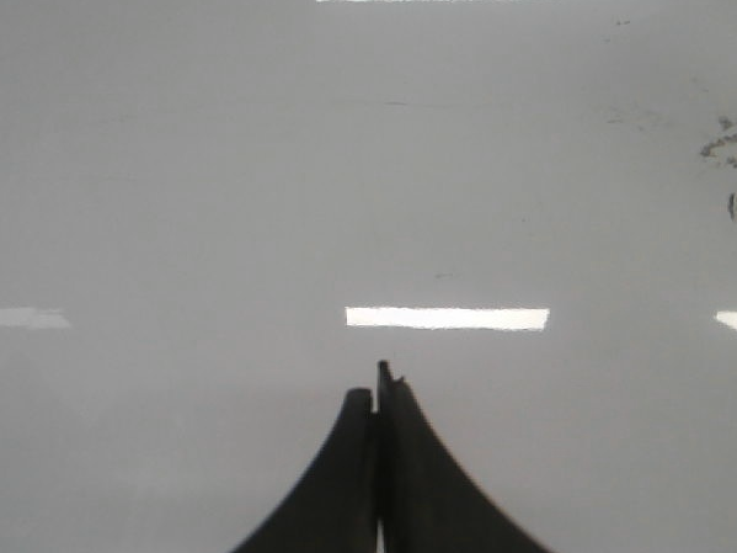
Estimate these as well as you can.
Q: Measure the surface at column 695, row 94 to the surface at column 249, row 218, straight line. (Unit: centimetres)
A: 25.9 cm
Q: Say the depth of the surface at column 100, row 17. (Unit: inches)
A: 14.3 in
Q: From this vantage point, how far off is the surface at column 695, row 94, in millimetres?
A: 335 mm
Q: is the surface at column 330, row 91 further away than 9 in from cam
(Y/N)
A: Y
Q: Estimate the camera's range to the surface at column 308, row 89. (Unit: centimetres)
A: 34.9 cm
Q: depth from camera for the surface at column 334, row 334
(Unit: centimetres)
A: 32.6 cm
